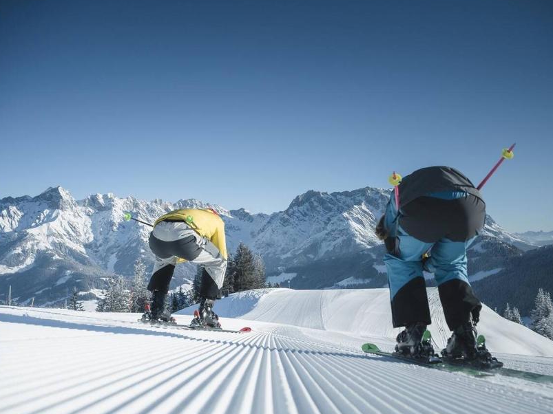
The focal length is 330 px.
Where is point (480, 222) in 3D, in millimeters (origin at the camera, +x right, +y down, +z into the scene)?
(2115, 169, 3293)

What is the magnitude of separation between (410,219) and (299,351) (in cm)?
190

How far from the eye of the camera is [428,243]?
10.8 ft

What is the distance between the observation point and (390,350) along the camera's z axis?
4.71 meters

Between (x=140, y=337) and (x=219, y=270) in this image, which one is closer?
(x=140, y=337)

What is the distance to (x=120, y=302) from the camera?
4876cm

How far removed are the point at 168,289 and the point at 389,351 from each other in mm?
3993

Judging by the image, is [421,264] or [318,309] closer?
[421,264]

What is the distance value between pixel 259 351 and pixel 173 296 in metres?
44.7

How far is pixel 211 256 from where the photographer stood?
5847 mm

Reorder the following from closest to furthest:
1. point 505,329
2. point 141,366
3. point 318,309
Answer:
1. point 141,366
2. point 505,329
3. point 318,309

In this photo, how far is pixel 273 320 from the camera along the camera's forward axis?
19.8 m

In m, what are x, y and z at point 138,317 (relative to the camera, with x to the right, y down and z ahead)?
(-3.70, 3.02, 9.17)

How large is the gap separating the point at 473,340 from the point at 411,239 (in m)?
1.10

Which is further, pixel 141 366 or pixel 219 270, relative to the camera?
pixel 219 270

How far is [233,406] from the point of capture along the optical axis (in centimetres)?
130

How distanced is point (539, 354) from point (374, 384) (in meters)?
13.5

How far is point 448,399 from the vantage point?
166 centimetres

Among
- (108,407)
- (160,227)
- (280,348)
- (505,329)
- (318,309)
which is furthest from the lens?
(318,309)

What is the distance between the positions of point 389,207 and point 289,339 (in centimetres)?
321

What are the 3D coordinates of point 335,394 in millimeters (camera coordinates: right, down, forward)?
(298, 952, 1637)

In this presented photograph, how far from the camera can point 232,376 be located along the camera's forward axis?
191 cm

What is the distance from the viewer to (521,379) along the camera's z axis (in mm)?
2372
